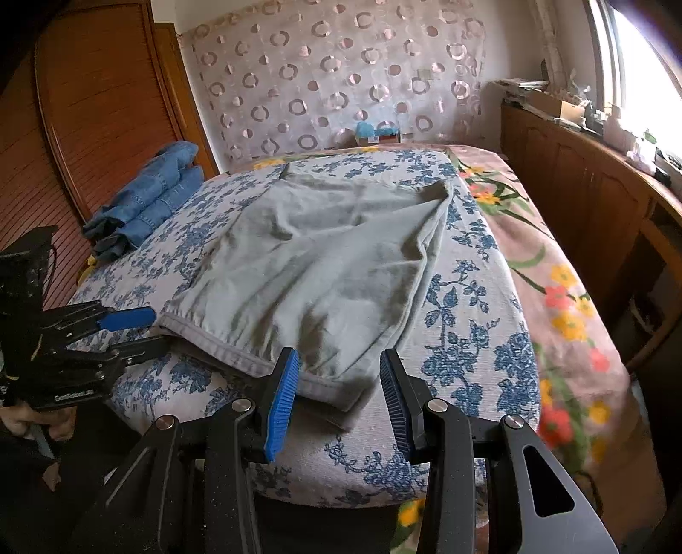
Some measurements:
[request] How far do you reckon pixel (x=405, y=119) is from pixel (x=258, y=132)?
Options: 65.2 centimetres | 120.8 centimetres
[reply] 120.8 centimetres
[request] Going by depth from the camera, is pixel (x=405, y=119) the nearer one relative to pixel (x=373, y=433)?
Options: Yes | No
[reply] No
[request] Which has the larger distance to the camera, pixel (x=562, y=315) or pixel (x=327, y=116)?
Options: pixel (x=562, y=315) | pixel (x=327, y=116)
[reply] pixel (x=327, y=116)
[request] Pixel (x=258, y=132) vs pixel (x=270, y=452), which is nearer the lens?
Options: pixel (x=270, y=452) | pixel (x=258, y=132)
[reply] pixel (x=270, y=452)
